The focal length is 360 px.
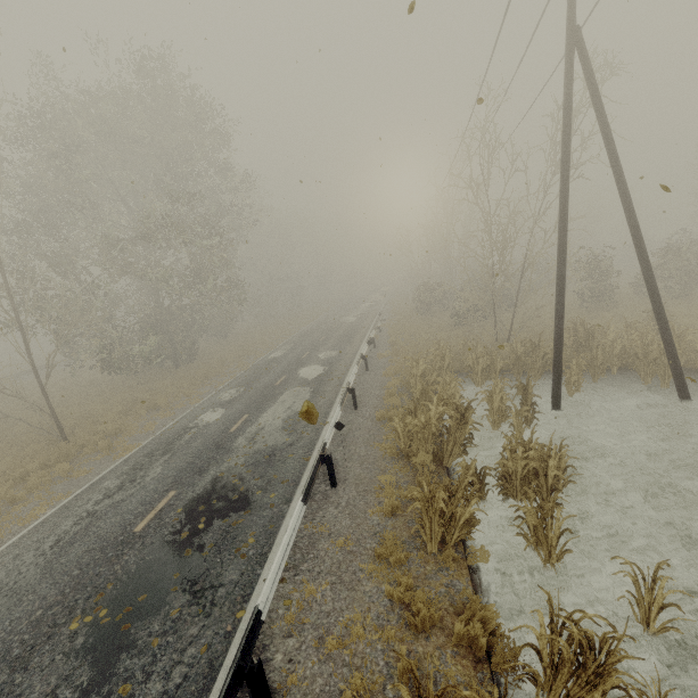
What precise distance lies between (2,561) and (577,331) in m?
19.5

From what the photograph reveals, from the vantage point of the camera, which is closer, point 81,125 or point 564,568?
point 564,568

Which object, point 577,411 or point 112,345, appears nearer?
point 577,411

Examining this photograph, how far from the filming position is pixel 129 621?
6.17 m

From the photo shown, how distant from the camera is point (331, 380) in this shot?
58.2 feet

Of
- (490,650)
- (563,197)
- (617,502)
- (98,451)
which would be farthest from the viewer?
(98,451)

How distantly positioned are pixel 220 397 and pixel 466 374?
11.9m

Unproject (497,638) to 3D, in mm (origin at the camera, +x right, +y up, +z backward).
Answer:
(2115, -4135, -5151)

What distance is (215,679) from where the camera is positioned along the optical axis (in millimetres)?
5120

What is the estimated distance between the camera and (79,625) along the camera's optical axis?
6.23 meters

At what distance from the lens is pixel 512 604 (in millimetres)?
6159

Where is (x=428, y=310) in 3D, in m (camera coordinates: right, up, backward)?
(6.82, 3.28, -31.19)

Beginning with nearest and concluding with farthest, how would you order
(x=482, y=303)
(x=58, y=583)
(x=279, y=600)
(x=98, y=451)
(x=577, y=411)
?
(x=279, y=600), (x=58, y=583), (x=577, y=411), (x=98, y=451), (x=482, y=303)

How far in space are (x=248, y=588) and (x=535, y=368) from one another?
12724 millimetres

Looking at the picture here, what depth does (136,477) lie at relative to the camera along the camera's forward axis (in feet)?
36.7

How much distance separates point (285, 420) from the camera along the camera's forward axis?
539 inches

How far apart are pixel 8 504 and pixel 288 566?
10.4 meters

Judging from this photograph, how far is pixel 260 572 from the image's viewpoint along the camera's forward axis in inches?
271

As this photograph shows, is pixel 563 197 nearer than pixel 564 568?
No

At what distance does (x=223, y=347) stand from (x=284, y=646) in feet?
94.6

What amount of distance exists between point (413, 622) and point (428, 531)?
1604mm

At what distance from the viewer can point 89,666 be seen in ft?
18.0
